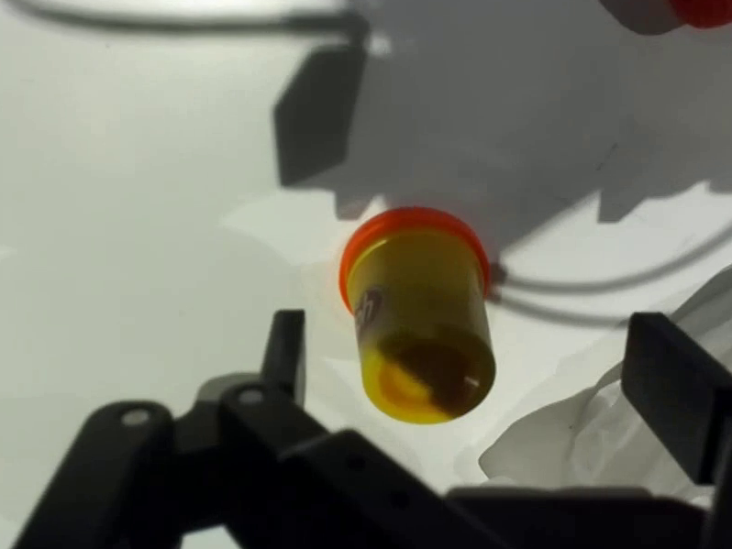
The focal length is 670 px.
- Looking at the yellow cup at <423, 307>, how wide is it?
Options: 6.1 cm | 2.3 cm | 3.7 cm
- 3.7 cm
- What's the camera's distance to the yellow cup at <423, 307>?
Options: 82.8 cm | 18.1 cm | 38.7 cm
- 18.1 cm
